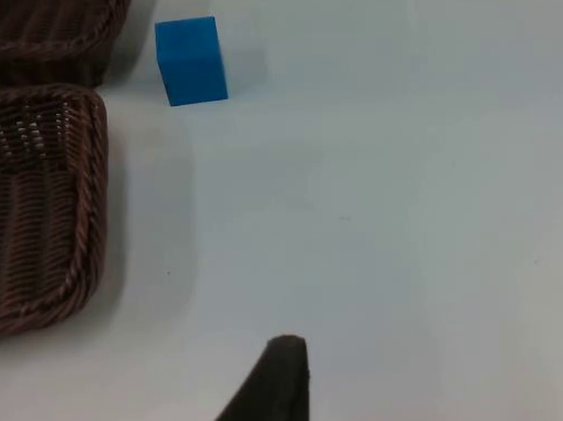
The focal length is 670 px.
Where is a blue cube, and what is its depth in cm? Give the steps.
Location: (193, 61)
Opposite edges: (184, 19), (195, 103)
Apparent size = √((195 - 184)² + (103 - 19)²) = 85 px
Real size ≈ 6.8 cm
Depth = focal length · real size / apparent size = 670 · 6.8 / 85 = 53.6 cm
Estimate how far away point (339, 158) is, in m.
0.523
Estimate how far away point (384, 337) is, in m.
0.423
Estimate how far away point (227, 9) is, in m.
0.650
